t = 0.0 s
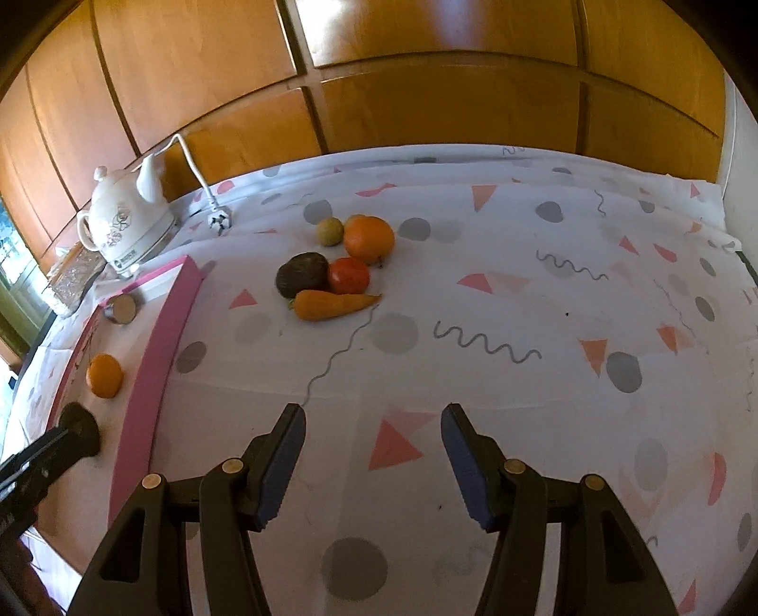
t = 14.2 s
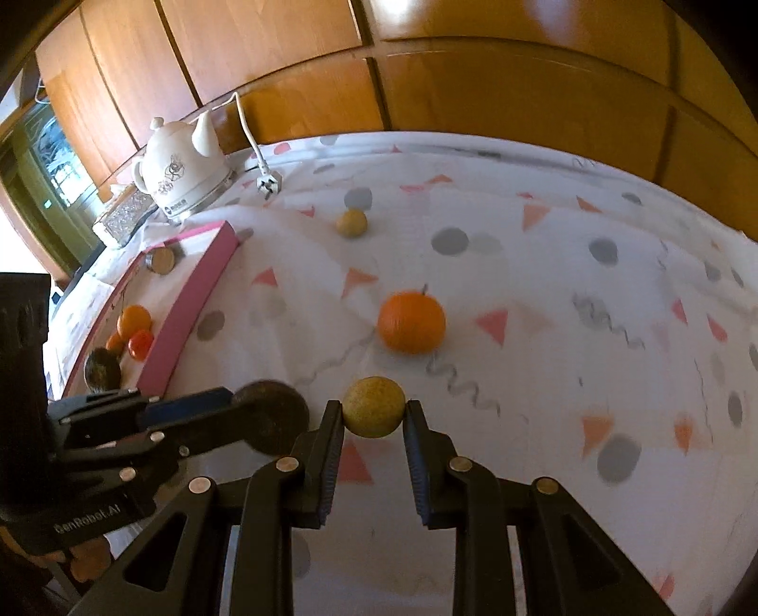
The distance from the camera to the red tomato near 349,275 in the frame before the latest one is 20 centimeters.
